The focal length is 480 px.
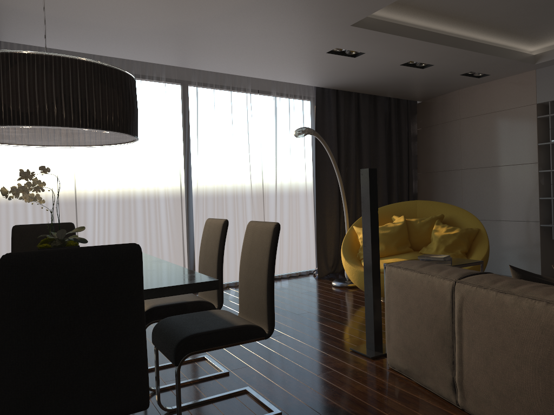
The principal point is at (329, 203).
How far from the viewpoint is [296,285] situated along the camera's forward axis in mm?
5847

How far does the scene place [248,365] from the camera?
3117 mm

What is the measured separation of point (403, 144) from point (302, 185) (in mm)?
1794

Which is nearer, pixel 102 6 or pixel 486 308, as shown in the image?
pixel 486 308

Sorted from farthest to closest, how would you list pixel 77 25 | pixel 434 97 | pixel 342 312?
pixel 434 97, pixel 342 312, pixel 77 25

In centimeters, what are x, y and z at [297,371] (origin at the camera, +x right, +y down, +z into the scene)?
(-20, 105, 297)

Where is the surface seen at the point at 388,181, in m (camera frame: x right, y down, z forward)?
(0.91, -0.33, 7.25)

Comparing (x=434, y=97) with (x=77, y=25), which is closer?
(x=77, y=25)

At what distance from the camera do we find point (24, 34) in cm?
391

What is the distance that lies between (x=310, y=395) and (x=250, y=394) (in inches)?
13.2

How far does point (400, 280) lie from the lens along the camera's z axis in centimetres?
277

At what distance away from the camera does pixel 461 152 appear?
658 cm

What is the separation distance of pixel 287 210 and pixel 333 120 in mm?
1363

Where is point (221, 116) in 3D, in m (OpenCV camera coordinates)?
(-1.33, -1.06, 5.86)

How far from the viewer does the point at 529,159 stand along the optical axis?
18.7 ft

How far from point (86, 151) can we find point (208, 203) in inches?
56.3

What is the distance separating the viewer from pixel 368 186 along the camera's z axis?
325cm

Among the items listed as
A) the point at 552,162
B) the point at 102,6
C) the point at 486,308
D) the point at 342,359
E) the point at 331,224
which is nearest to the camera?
the point at 486,308

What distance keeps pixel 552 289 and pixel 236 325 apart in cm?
141

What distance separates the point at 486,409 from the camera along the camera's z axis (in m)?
2.13

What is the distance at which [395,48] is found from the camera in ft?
15.2

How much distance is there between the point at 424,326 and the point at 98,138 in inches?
76.3

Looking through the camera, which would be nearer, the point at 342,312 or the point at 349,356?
the point at 349,356
